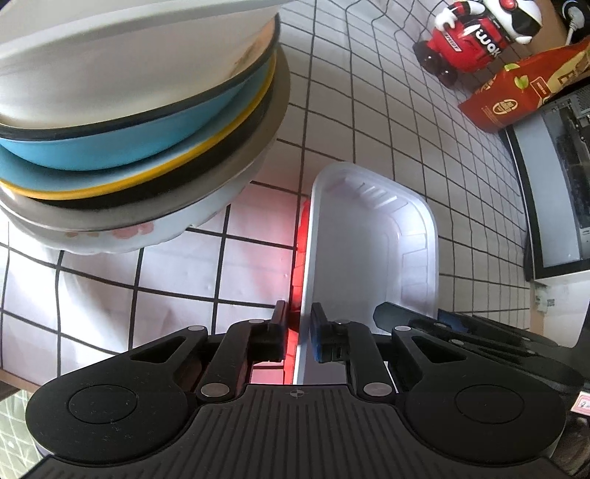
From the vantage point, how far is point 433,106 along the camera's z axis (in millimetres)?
312

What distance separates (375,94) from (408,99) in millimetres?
64

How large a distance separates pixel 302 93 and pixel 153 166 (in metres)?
0.176

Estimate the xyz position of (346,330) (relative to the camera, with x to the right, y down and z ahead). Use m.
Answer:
(0.019, 0.033, 0.101)

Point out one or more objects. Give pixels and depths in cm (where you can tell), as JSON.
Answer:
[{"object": "red box", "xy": [516, 95]}, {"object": "black-framed screen", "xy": [552, 202]}, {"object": "white rectangular plastic tray", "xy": [368, 257], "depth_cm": 19.9}]

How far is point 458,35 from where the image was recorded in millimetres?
252

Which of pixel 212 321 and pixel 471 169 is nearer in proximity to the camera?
pixel 212 321

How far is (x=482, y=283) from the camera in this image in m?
0.297

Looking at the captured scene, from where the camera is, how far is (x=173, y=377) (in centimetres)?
6.2

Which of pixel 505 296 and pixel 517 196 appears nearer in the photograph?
pixel 505 296

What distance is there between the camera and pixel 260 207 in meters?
0.180

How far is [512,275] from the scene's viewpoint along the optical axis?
352 millimetres

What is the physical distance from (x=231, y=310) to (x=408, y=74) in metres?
0.361

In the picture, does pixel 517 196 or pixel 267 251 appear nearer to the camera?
pixel 267 251

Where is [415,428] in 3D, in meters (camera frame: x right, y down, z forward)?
(0.025, 0.039, 0.045)

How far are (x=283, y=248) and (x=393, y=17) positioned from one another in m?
0.396

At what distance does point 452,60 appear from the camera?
29.5cm

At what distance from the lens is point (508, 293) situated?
13.29 inches
